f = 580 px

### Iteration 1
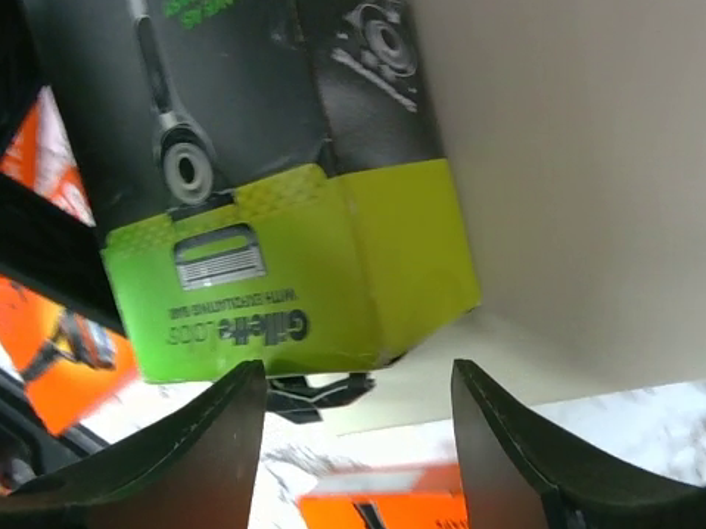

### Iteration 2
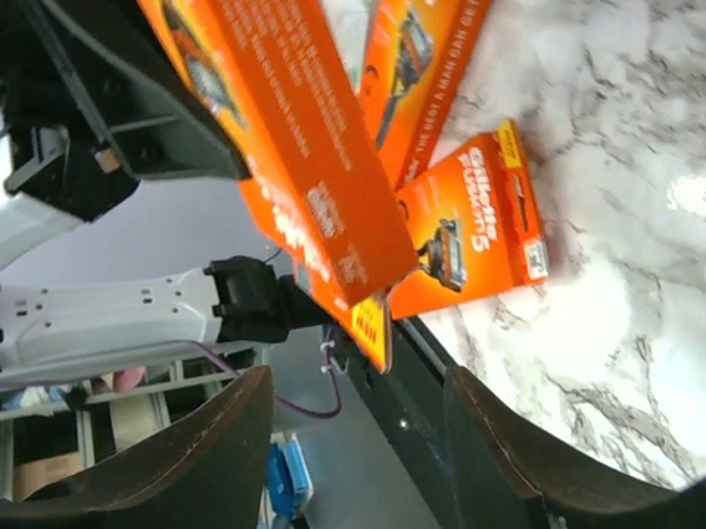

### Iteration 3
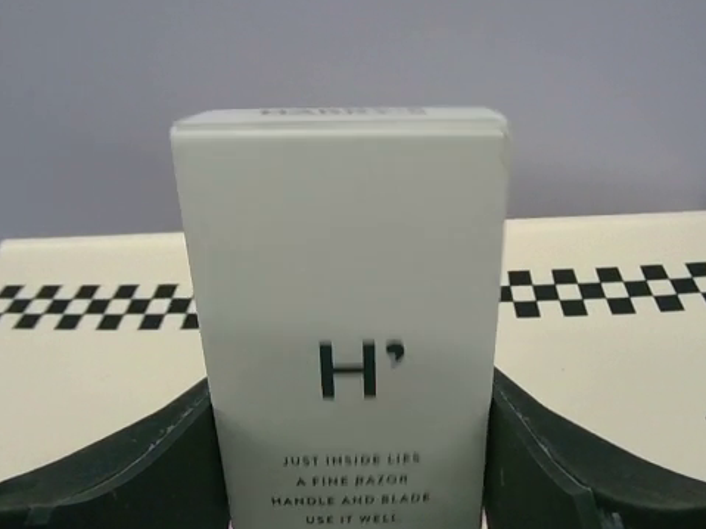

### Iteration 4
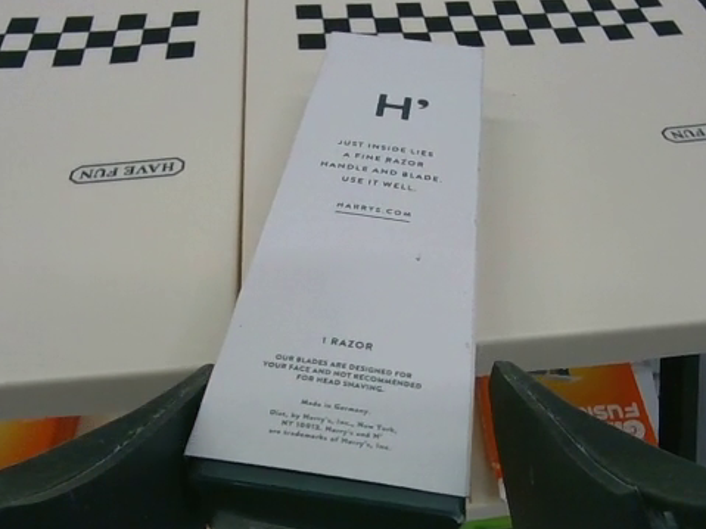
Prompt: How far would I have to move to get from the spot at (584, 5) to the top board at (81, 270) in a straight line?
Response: 26.2 centimeters.

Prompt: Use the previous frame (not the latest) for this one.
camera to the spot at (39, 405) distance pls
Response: 28.1 centimeters.

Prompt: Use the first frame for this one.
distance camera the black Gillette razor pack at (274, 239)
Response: 13.8 centimeters.

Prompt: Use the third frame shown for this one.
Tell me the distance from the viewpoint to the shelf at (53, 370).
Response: 30.0 centimeters.

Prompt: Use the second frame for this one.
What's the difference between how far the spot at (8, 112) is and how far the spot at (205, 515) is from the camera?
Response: 23.3 centimeters.

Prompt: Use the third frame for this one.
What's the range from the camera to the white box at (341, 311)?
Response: 10.6 centimeters.

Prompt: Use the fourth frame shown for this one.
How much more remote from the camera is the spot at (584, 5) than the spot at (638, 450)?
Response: 20.5 centimeters.

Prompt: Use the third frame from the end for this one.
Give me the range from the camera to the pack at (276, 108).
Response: 13.2 centimeters.

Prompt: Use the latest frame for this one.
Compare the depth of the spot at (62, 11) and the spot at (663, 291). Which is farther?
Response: The spot at (62, 11).

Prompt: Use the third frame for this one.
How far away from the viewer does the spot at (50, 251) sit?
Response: 38.4 centimeters.

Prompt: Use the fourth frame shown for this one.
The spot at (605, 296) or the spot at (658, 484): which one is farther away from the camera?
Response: The spot at (605, 296).

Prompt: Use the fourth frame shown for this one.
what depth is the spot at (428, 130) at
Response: 18.3 centimeters.

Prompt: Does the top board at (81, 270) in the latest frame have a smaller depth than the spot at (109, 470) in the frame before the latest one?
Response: No.

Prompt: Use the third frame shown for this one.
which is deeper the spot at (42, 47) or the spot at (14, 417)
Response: The spot at (42, 47).

